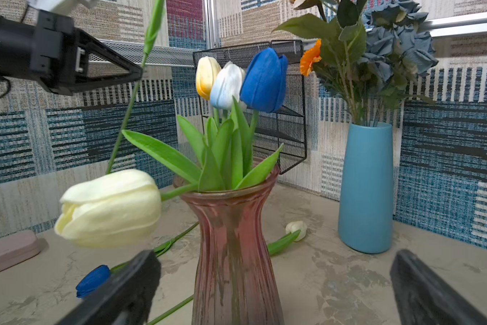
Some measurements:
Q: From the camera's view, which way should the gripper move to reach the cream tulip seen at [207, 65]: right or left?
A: Left
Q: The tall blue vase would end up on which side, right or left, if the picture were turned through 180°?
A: Left
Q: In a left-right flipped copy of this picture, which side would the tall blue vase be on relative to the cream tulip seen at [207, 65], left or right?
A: Left
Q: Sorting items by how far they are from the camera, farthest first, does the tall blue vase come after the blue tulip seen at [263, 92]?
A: No
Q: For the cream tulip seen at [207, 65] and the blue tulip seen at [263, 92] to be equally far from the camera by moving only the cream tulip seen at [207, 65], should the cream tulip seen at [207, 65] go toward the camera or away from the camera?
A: Toward the camera
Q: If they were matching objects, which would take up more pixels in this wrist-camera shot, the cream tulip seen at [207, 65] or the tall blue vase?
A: The cream tulip
